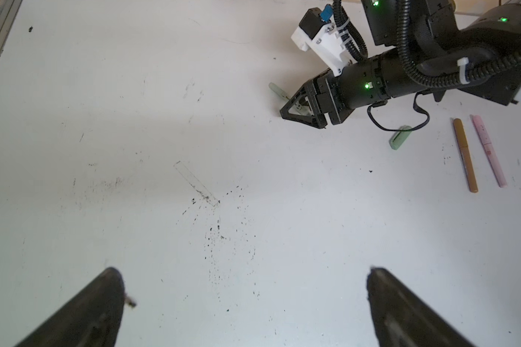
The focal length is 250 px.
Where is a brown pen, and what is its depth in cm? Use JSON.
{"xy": [466, 156], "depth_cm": 45.1}
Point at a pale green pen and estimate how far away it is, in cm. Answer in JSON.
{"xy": [276, 89], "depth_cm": 45.2}
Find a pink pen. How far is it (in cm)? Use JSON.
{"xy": [488, 150], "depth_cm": 46.8}
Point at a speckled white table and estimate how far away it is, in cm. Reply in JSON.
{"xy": [64, 120], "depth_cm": 37.3}
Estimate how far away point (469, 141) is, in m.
0.476
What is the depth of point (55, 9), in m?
0.456
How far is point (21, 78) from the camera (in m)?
0.392
